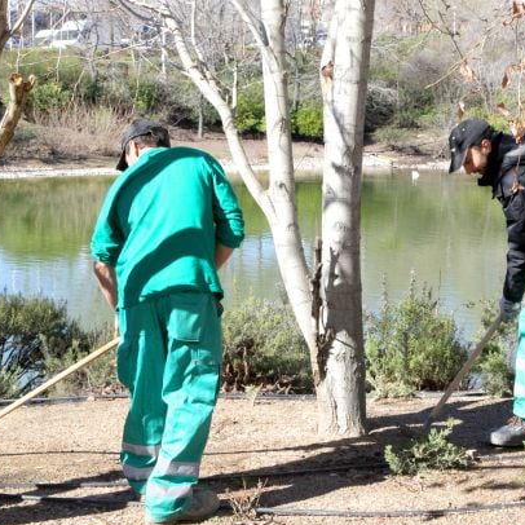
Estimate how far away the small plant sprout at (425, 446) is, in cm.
484.0
